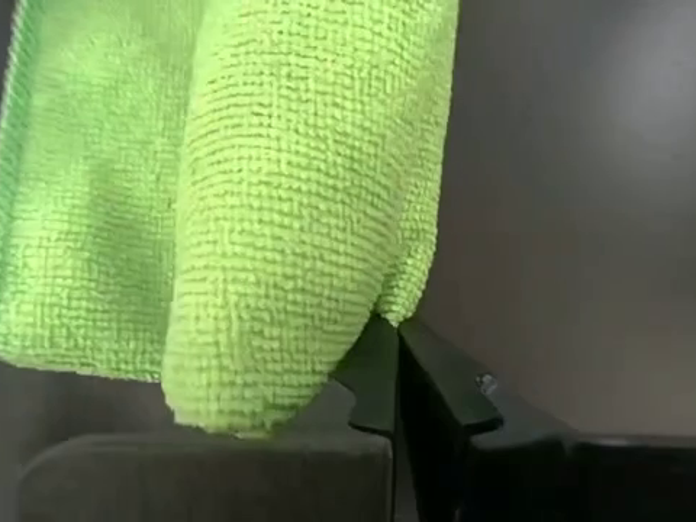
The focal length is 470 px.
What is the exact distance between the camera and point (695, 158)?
0.460 feet

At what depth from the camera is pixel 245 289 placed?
0.085m

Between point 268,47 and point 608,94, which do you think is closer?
point 268,47

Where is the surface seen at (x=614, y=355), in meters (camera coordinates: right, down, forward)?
(0.071, 0.025, 0.125)

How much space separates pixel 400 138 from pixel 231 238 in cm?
4.0

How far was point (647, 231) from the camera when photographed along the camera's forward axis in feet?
0.436

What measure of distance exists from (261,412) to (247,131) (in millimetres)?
53

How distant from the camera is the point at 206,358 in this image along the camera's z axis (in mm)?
84

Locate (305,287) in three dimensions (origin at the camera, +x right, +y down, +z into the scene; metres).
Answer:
(-0.008, 0.005, 0.087)

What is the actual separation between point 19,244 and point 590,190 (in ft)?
0.465

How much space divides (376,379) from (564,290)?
0.076 metres

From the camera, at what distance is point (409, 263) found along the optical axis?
10.0cm

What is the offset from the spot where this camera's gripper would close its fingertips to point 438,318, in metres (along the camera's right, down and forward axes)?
(0.012, -0.005, 0.010)

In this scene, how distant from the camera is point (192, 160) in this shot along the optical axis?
0.311 feet

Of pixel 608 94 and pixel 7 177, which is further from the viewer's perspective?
pixel 608 94

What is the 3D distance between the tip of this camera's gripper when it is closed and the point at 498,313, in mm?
32

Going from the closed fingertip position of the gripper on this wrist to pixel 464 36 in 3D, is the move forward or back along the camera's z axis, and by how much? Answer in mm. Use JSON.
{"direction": "forward", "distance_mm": 26}

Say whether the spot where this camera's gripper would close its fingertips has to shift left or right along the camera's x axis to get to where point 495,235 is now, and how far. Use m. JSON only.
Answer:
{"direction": "right", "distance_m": 0.029}

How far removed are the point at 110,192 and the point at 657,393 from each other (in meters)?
0.146

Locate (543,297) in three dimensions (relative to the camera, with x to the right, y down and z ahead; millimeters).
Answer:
(52, 10, 125)

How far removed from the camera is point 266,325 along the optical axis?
8.6cm

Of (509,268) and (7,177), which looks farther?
(509,268)

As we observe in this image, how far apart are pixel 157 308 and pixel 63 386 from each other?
0.090 feet

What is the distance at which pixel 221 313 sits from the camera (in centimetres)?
8.5

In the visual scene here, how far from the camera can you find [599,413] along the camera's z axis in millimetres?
121
